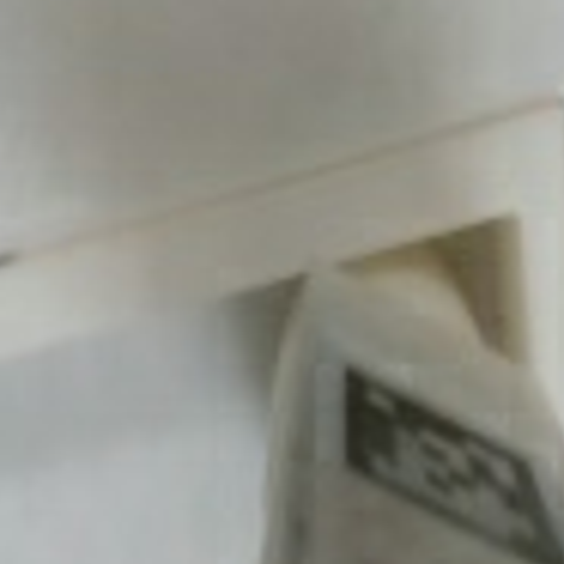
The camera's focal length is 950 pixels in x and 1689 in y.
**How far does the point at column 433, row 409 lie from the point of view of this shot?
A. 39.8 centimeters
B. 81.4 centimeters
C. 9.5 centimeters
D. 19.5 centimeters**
C

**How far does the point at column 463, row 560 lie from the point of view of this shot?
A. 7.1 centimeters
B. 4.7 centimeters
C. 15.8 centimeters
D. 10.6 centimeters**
A

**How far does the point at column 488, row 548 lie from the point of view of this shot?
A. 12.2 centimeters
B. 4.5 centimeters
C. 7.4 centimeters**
C

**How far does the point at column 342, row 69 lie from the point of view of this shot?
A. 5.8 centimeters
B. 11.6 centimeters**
B

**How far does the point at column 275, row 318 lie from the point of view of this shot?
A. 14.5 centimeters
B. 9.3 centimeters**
A

